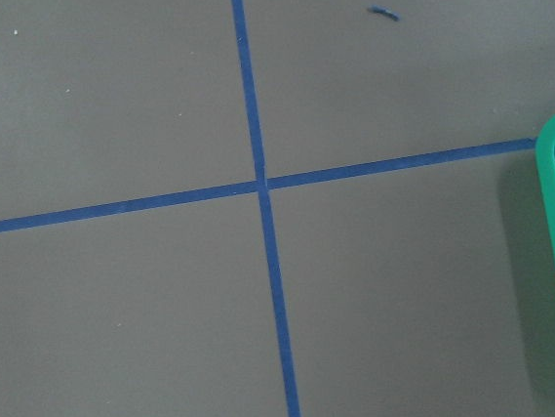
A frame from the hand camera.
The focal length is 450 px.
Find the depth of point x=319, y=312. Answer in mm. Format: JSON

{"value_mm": 383}

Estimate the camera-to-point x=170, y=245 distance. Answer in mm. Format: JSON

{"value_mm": 390}

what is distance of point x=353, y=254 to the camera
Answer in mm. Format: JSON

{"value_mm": 387}

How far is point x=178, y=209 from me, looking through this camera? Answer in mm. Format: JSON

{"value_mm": 392}

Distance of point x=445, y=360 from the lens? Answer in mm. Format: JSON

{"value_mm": 379}

